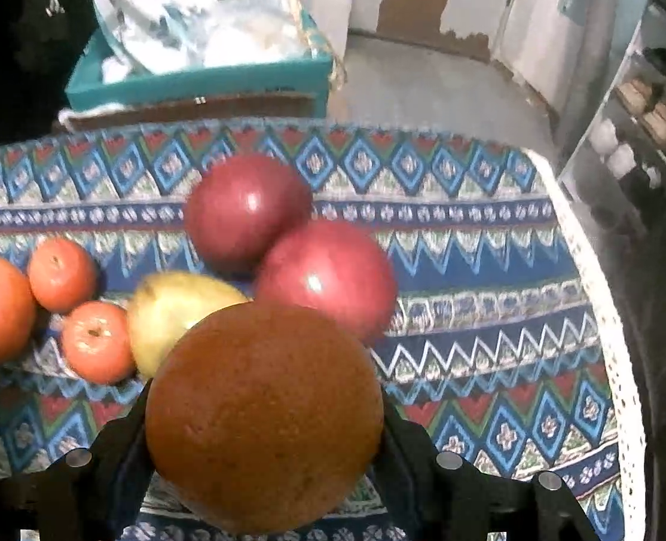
Looking through the camera, the yellow pear located at <172, 315> is about 14.7cm away.
Judging by eye, point <309, 37> is 39.0cm from the camera.
Comparing how far point <376, 536> and point <424, 216> are from the camera, the farther is point <424, 216>.
Judging by eye, point <420, 253> is 25.5cm from the camera.
In this image, the depth of point <356, 38> is roughly 134.6cm.
distance from the yellow pear located at <172, 315> to point <376, 536> is roughly 15.1cm
